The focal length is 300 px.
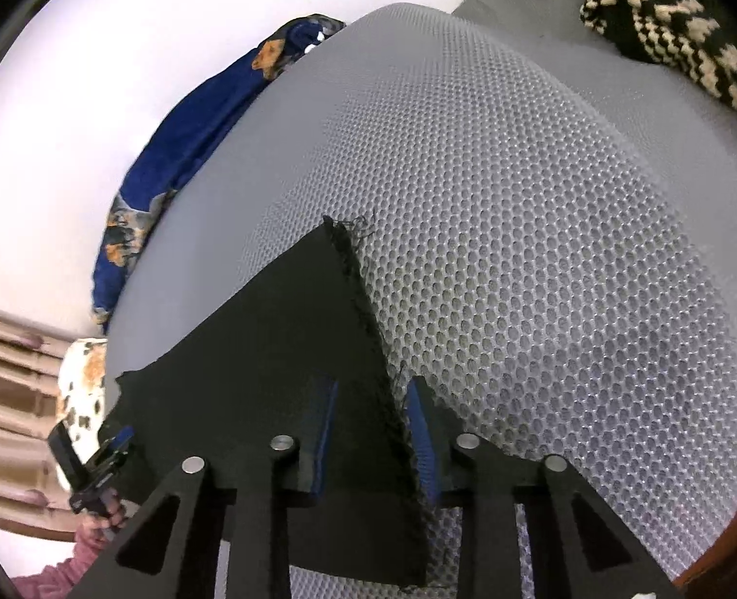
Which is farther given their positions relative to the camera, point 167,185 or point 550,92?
point 167,185

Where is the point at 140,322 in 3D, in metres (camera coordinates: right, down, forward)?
(-0.406, 0.037, 0.419)

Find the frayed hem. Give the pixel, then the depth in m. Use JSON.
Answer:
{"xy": [368, 319], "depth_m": 0.150}

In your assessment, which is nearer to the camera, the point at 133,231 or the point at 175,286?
the point at 175,286

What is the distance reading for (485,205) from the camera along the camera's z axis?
0.434 feet

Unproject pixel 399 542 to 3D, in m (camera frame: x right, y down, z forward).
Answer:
(0.014, 0.111, 0.103)

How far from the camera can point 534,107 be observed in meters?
0.12

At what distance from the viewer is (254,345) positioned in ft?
0.65

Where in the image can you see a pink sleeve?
(68, 568)

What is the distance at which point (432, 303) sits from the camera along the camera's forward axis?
0.14 meters

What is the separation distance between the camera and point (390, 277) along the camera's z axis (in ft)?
0.50

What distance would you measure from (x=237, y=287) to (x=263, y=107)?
0.902 ft

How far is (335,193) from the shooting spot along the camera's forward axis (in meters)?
0.19

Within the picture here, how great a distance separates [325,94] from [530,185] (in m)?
0.23

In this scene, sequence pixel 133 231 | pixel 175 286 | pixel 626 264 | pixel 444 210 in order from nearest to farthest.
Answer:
pixel 626 264 → pixel 444 210 → pixel 175 286 → pixel 133 231

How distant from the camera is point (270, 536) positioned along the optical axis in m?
0.05

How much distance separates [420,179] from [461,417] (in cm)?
12.5

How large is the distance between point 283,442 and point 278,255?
15.8 centimetres

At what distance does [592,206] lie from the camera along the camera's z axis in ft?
0.33
